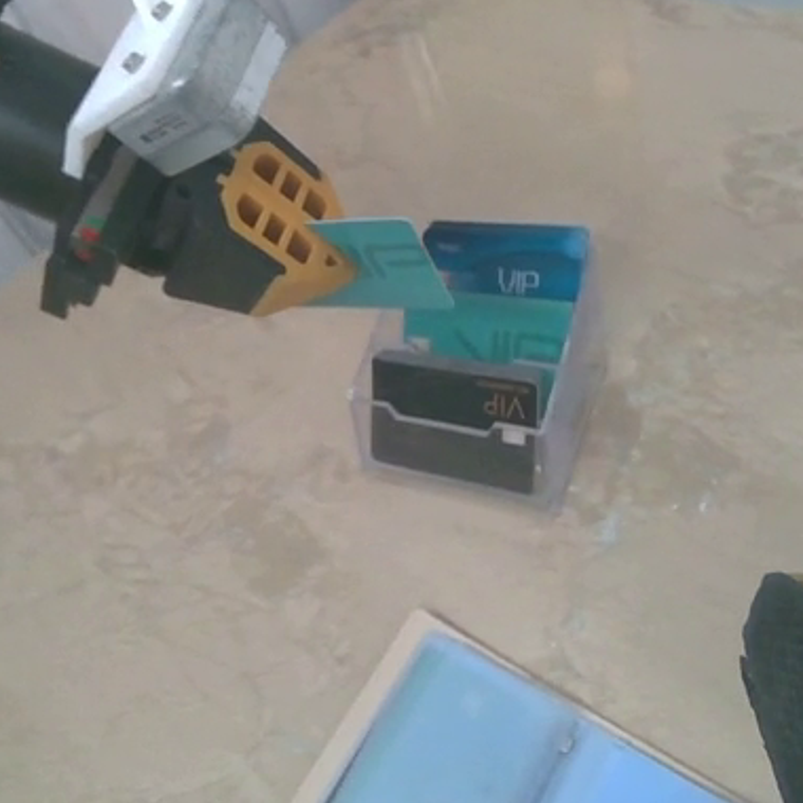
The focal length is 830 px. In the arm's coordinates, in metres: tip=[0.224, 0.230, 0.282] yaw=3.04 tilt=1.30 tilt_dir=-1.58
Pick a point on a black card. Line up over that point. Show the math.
Black card: pixel (461, 404)
Where the gripper would land: below the image
Error right in the image ≈ -0.019 m
Error up in the image ≈ 0.216 m
Image right, in the arm's axes = (cos(yaw), sin(yaw)) = (cos(3.04), sin(3.04)) = (-0.995, 0.101)
Image up, in the arm's axes = (-sin(yaw), cos(yaw)) = (-0.101, -0.995)
Move = error right × image right + error up × image up = -0.019 × (-0.995, 0.101) + 0.216 × (-0.101, -0.995) = (-0.003, -0.217) m
New position = tip + move = (0.224, 0.230) + (-0.003, -0.217) = (0.221, 0.013) m
Distance to move = √((-0.003)² + (-0.217)²) = 0.217 m
Lined up already (within 0.02 m)? 0.217 ≥ 0.02, so no
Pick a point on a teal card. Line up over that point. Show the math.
Teal card: pixel (379, 258)
Where the gripper would land: below the image
Error right in the image ≈ -0.022 m
Error up in the image ≈ 0.190 m
Image right, in the arm's axes = (cos(yaw), sin(yaw)) = (cos(3.04), sin(3.04)) = (-0.995, 0.101)
Image up, in the arm's axes = (-sin(yaw), cos(yaw)) = (-0.101, -0.995)
Move = error right × image right + error up × image up = -0.022 × (-0.995, 0.101) + 0.190 × (-0.101, -0.995) = (0.003, -0.191) m
New position = tip + move = (0.224, 0.230) + (0.003, -0.191) = (0.227, 0.039) m
Distance to move = √(0.003² + (-0.191)²) = 0.191 m
Lined up already (within 0.02 m)? 0.191 ≥ 0.02, so no
